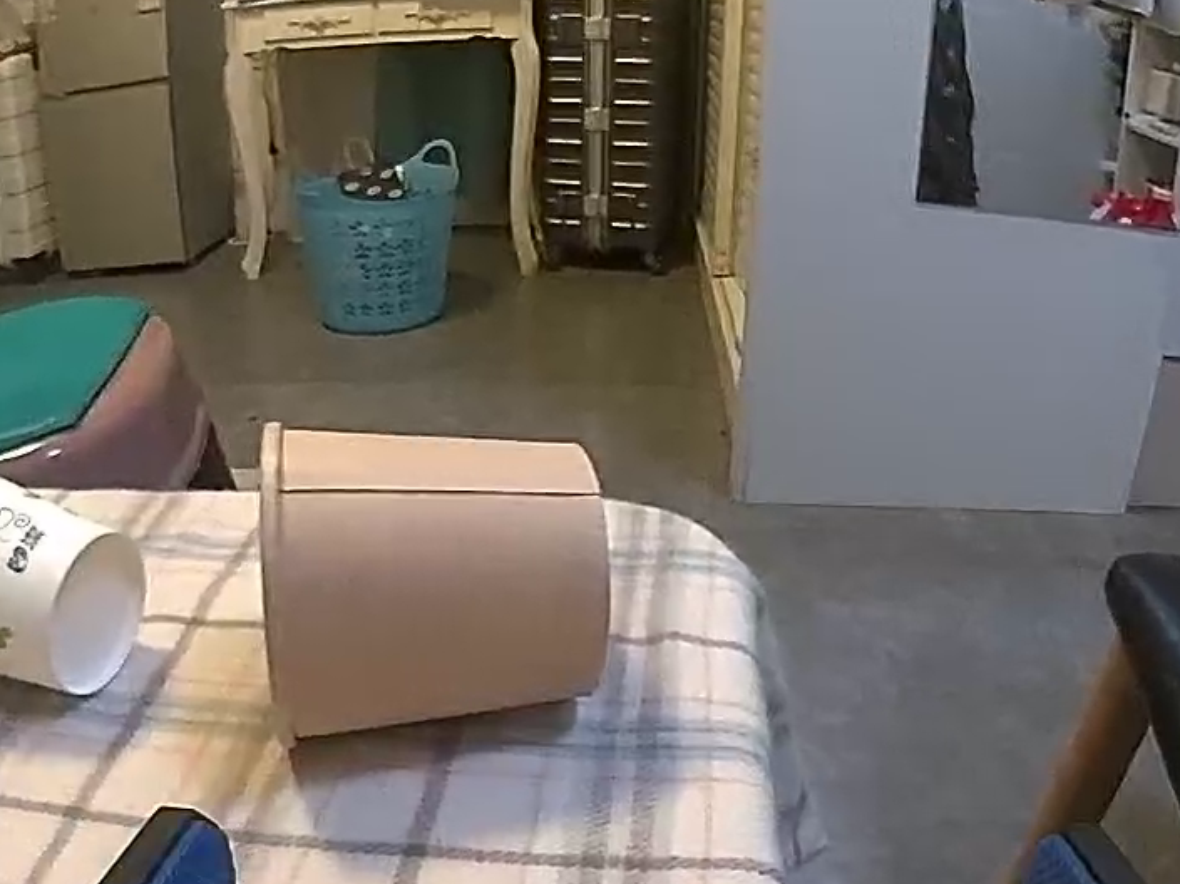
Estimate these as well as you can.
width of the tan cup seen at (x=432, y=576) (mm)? roughly 86 millimeters
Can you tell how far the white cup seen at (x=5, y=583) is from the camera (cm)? Around 26.2 centimeters.
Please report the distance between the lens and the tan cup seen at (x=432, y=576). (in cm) It's roughly 24.7 centimeters from the lens.
